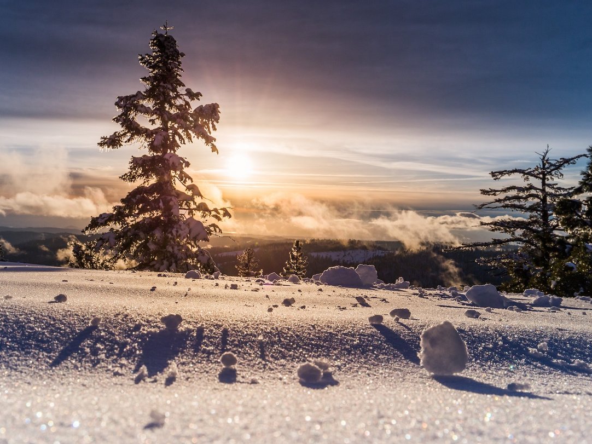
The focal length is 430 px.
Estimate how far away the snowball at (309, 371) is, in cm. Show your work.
Edge pixels: (296, 372), (322, 372)
True size ≈ 11.8 cm
Size in pixels = 322 - 296 = 26 px
Distance from the camera = focal length * true size / size in pixels = 430 * 11.8 / 26 = 195.2 cm
